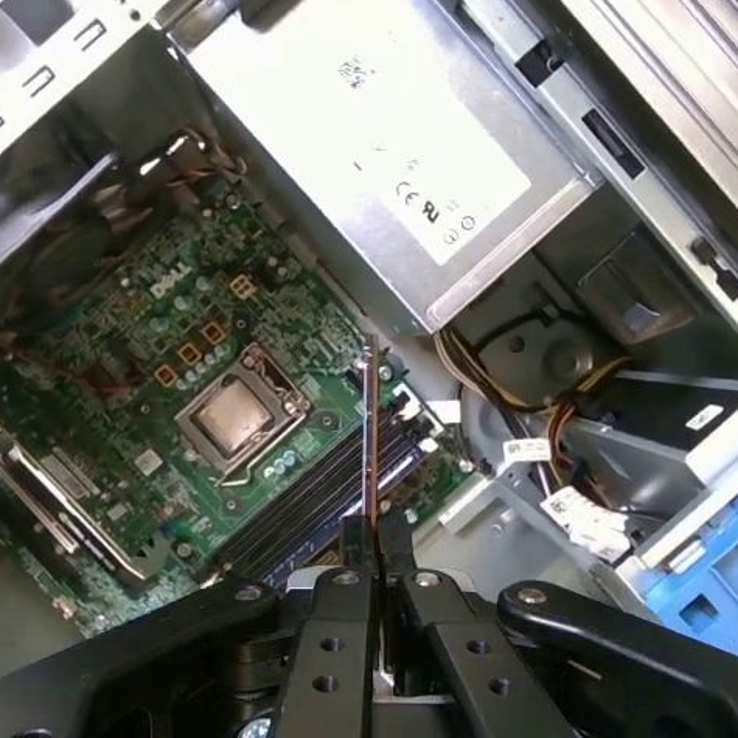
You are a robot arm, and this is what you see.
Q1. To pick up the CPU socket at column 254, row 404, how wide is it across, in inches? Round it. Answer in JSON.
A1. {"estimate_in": 3}

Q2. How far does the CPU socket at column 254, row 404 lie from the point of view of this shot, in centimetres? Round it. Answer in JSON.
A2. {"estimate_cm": 35}

